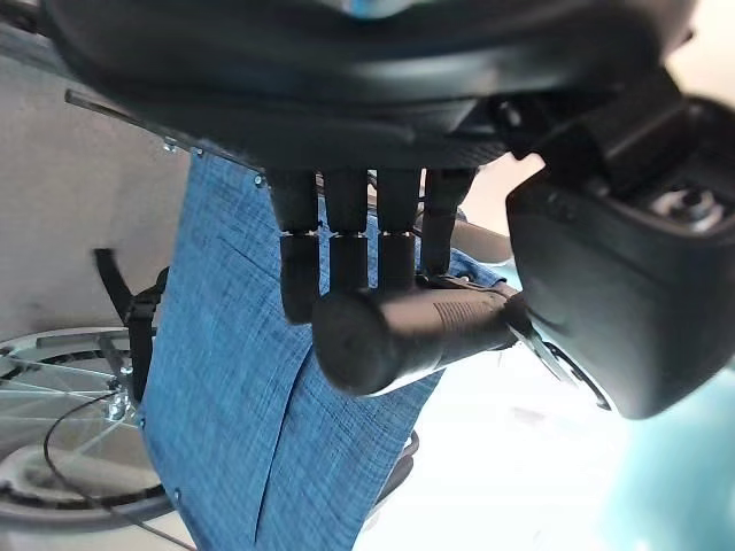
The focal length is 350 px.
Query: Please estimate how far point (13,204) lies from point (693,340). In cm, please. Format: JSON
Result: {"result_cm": 79.2}
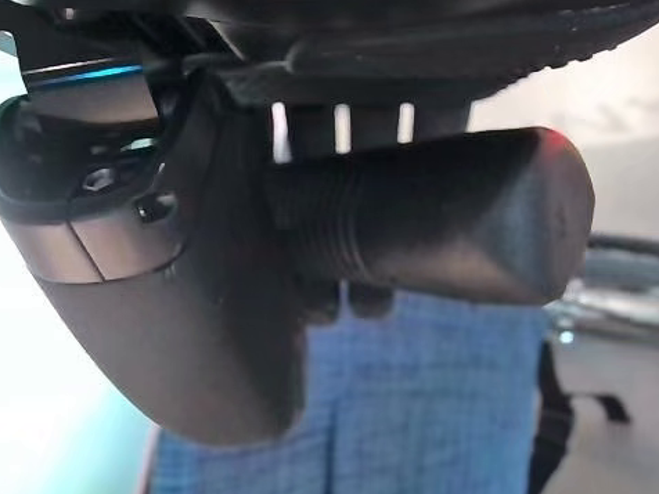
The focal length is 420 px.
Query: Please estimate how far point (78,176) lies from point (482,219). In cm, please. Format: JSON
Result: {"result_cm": 6.0}
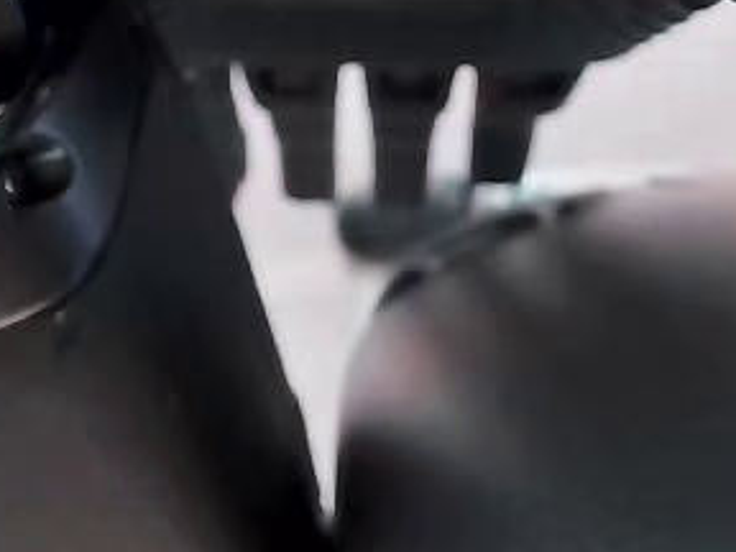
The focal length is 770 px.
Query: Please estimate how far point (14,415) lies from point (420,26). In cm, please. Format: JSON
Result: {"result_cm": 5.0}
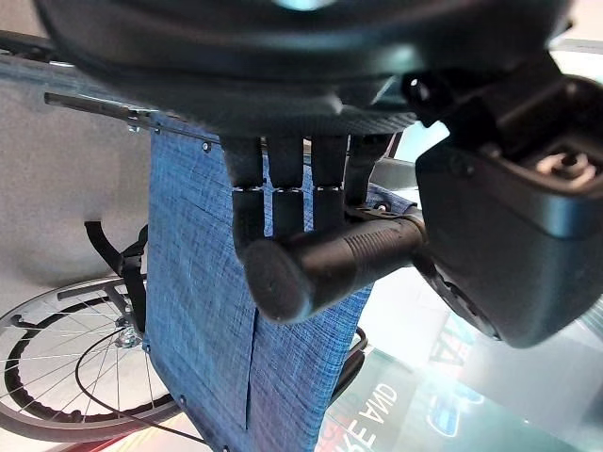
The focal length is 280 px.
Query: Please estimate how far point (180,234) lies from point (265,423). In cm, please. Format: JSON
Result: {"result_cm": 23.0}
